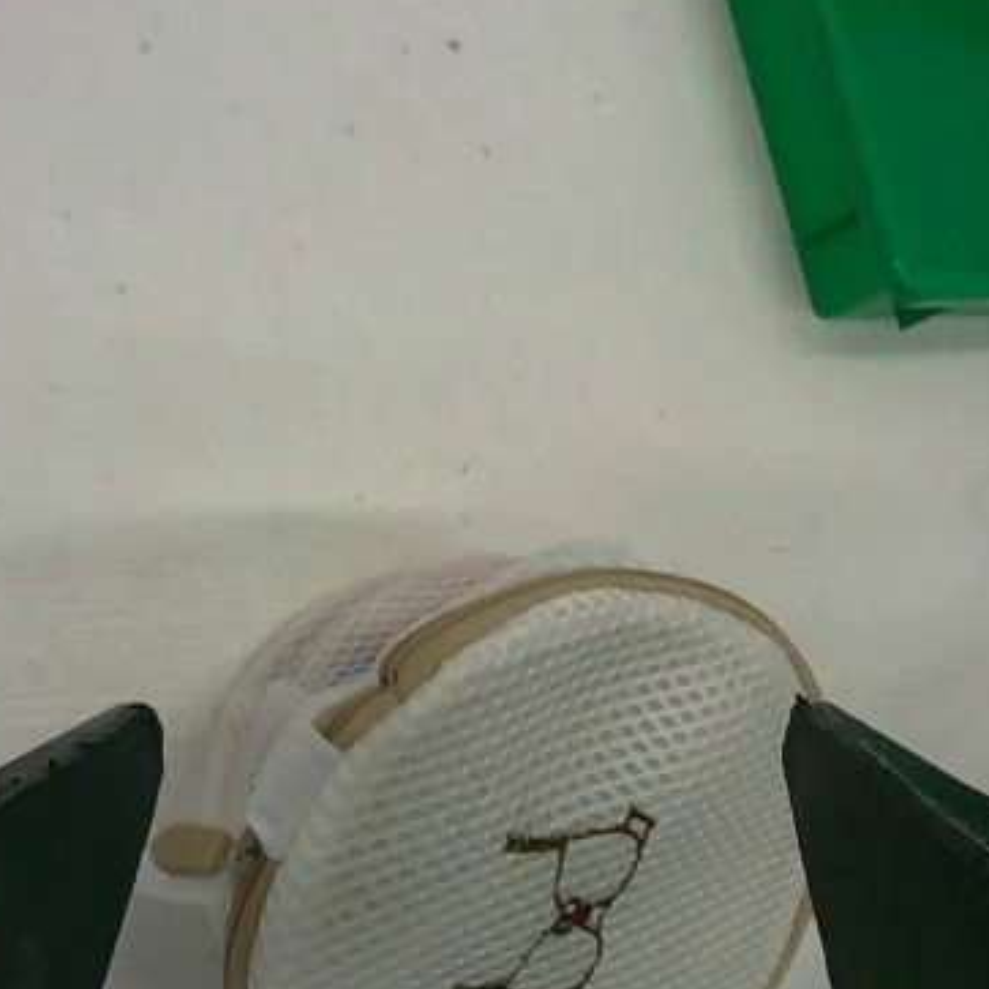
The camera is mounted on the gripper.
Counting only the direction the gripper points, the brown bra pictogram at pixel (573, 914) is ahead of the jaw tips by 1.7 cm.
To bring the tool in line with the brown bra pictogram at pixel (573, 914), nudge it right.
